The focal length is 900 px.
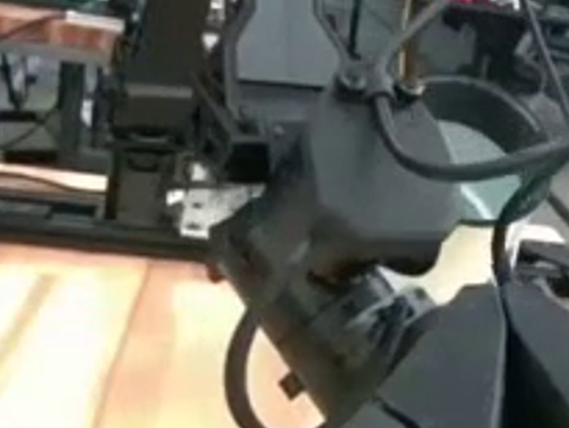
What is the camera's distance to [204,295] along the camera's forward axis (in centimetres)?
68.0

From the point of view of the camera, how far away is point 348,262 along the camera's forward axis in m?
0.347

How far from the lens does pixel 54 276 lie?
0.683 metres

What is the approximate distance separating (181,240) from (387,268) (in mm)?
395

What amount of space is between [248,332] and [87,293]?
27.8cm

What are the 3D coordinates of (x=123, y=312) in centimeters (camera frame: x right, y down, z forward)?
(-10.5, 6.6, 64.2)

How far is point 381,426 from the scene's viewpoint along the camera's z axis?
0.071 metres

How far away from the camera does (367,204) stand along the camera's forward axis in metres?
0.326

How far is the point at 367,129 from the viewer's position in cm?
34.2

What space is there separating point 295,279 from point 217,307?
0.987ft

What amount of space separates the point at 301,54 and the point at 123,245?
34.6cm

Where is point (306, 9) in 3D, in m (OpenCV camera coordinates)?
(0.012, -0.097, 0.430)

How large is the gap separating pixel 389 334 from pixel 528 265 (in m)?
0.434

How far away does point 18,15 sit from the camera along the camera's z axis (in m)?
1.692

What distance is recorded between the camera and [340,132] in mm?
337

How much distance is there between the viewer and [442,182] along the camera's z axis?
33.4cm

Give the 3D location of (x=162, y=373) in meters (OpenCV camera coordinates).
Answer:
(-0.071, 0.096, 0.571)
